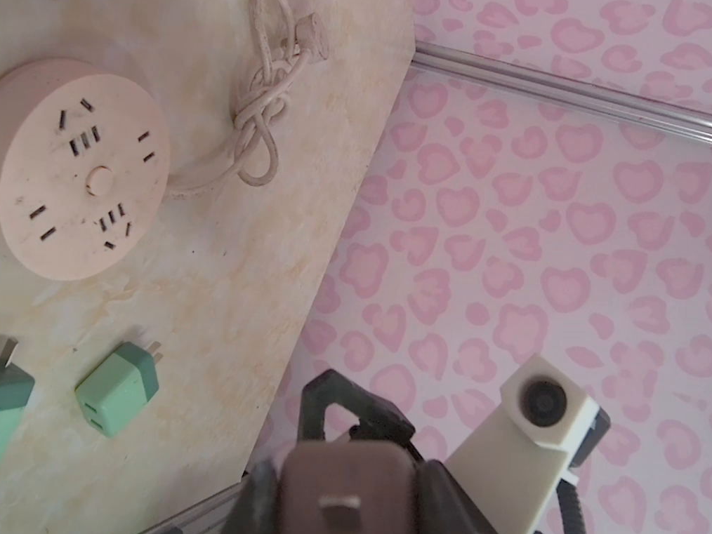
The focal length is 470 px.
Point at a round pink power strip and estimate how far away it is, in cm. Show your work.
Location: (63, 139)
Edge pixels: (20, 262), (101, 71)
Span in the image = √((101 - 20)² + (262 - 71)²) = 207 px
Physical span ≈ 8.9 cm
Distance = focal length · physical span / span in the image = 470 · 8.9 / 207 = 20.2 cm
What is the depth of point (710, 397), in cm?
64.5
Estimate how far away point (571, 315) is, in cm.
70.4
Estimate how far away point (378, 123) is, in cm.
73.1
